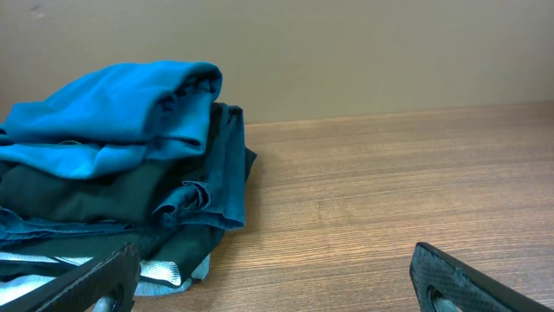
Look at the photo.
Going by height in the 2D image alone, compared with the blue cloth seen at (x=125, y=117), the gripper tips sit lower.
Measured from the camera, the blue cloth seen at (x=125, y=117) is 27.6 cm away.
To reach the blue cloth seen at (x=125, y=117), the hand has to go left.
